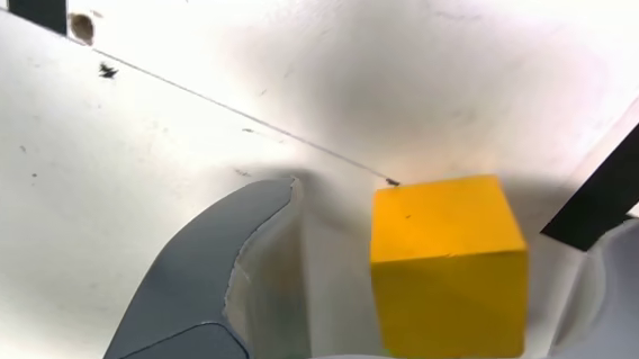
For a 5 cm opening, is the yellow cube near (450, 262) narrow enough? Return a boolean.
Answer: true
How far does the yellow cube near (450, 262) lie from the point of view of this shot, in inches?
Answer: 4.2 in
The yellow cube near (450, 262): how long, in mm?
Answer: 53 mm
